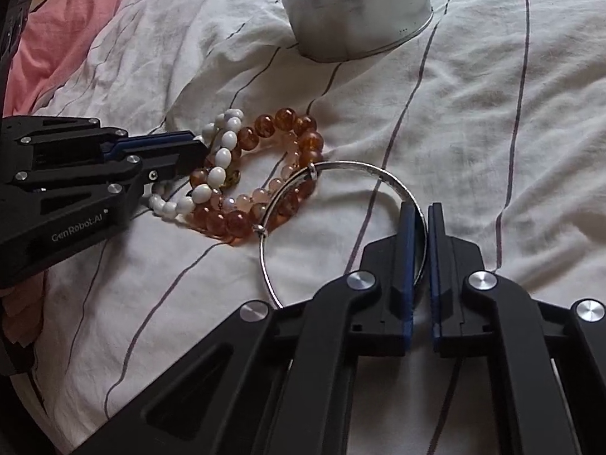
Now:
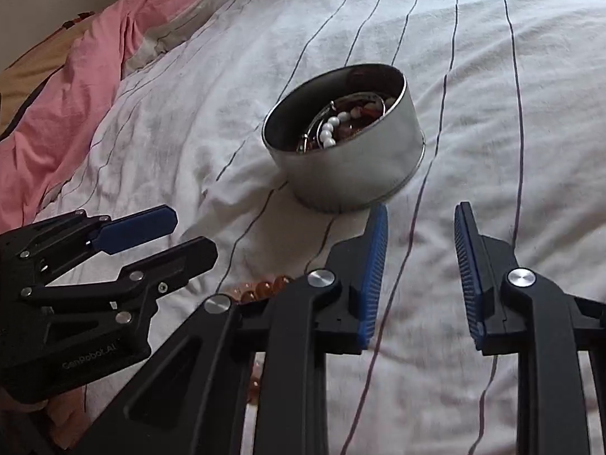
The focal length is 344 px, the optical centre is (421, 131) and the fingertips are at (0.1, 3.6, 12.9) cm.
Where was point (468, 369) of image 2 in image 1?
[480, 196]
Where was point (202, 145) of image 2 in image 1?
[210, 22]
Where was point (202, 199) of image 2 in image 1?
[206, 57]
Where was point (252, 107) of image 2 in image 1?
out of view
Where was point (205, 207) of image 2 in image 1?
[209, 61]
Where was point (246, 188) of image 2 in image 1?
[252, 46]
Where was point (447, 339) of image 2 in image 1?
[458, 164]
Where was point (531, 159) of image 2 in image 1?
[537, 18]
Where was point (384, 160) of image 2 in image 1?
[395, 19]
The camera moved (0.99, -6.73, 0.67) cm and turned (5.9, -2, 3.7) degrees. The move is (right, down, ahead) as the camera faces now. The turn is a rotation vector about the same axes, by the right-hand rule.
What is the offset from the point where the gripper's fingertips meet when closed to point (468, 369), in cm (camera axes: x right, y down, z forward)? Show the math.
Same point in image 1: (480, 196)
Lens distortion: too large to triangulate
Estimated depth ≈ 12.1 cm
Right of the camera ≈ 2.0 cm
Down from the camera ≈ 10.2 cm
Offset = (right, down, depth) − fingertips = (2.0, 10.2, 12.1) − (0.1, 3.6, 12.9) = (1.9, 6.6, -0.8) cm
Between the fingers? no
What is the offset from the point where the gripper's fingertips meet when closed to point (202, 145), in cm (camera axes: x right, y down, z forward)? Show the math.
Same point in image 1: (210, 22)
Lens distortion: too large to triangulate
Estimated depth ≈ 24.7 cm
Right of the camera ≈ -18.4 cm
Down from the camera ≈ 1.2 cm
Offset = (right, down, depth) − fingertips = (-18.4, 1.2, 24.7) − (0.1, 3.6, 12.9) = (-18.5, -2.4, 11.8) cm
Between the fingers? no
